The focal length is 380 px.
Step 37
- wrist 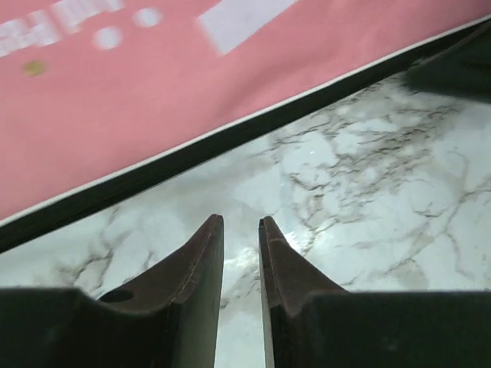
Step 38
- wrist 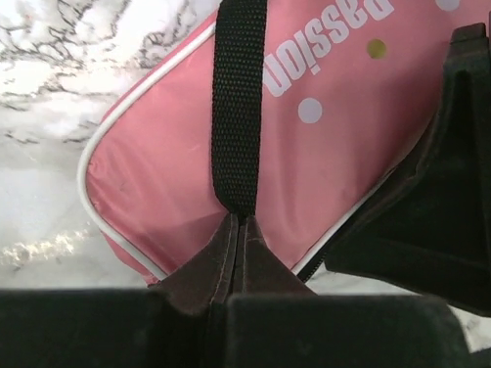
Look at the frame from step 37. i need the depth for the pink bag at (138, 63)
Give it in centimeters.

The z-distance from the camera to the pink bag at (138, 63) is 21.1 centimeters.

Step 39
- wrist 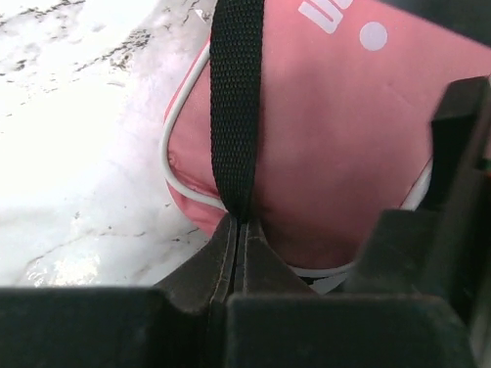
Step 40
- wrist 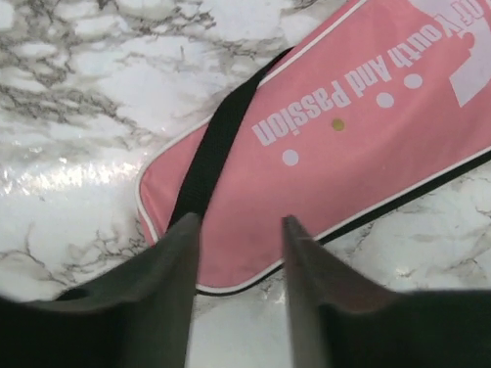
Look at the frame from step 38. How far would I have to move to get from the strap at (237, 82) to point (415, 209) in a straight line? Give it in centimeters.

From the strap at (237, 82) to point (415, 209) it is 8.5 centimeters.

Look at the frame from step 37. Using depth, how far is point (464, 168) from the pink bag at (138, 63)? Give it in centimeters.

The real-world distance between point (464, 168) and the pink bag at (138, 63) is approximately 27.5 centimeters.

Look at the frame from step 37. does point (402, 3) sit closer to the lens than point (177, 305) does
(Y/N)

N

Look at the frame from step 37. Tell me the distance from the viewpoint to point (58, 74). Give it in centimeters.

From where the picture was taken, point (58, 74) is about 20.8 centimeters away.

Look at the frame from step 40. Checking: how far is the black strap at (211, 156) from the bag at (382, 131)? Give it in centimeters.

Straight-line distance, the black strap at (211, 156) to the bag at (382, 131): 11.2 centimeters.

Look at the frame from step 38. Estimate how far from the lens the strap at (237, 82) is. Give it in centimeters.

The distance between the lens and the strap at (237, 82) is 14.9 centimeters.

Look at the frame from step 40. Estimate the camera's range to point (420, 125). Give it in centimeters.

As far as I can tell, point (420, 125) is 25.2 centimeters from the camera.

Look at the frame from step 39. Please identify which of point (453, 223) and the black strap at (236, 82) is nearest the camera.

Out of point (453, 223) and the black strap at (236, 82), closest to the camera is point (453, 223).

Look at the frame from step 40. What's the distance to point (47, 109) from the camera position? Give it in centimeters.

Point (47, 109) appears at a camera distance of 24.3 centimeters.

